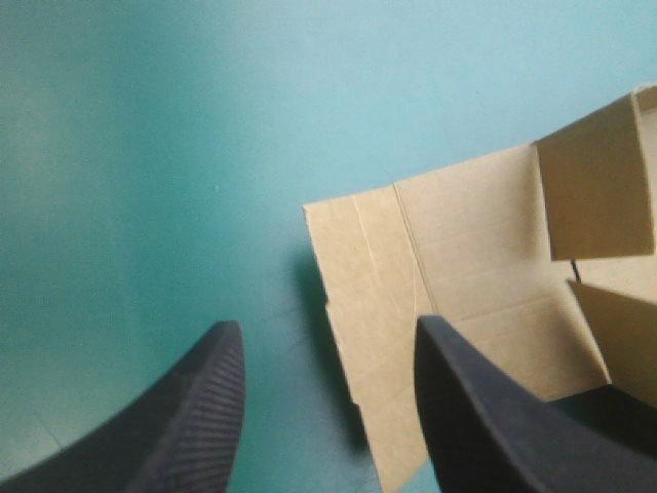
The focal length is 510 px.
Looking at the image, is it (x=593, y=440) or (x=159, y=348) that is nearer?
(x=593, y=440)

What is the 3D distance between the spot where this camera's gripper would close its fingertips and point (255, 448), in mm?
250

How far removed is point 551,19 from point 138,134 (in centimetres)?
35.4

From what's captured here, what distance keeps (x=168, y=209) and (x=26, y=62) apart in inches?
6.33

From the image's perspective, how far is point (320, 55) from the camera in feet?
1.35

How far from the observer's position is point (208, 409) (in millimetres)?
91

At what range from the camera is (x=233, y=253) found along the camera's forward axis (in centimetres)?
36.6

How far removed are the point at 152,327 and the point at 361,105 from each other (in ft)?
0.75

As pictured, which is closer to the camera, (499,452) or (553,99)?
(499,452)

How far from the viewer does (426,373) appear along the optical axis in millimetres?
107

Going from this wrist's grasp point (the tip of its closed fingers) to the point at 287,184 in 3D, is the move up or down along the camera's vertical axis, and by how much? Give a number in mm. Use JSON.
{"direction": "up", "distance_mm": 59}

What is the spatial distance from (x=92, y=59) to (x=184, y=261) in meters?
0.18

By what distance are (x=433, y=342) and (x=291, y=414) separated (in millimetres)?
267

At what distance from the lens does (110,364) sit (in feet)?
1.12

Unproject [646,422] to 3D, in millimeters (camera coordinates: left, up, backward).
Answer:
(-216, -136, -345)

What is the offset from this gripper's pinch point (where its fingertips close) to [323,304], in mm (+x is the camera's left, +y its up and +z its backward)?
(2, -28, -241)

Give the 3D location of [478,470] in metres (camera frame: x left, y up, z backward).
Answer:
(-0.023, -0.038, -0.077)

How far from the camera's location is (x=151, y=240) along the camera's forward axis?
1.194ft

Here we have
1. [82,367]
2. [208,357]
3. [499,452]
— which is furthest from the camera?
[82,367]

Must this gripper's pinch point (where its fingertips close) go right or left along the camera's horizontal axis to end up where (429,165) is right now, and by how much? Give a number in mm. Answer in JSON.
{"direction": "right", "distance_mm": 80}

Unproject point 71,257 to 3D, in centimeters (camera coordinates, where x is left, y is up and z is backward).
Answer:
(17.6, -2.5, -35.7)

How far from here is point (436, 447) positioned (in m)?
0.10

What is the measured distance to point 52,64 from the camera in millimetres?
391

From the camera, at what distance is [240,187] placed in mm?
379

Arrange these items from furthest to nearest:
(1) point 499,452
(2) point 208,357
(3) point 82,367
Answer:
(3) point 82,367
(2) point 208,357
(1) point 499,452

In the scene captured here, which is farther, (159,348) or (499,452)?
(159,348)

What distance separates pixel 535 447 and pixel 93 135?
15.05 inches
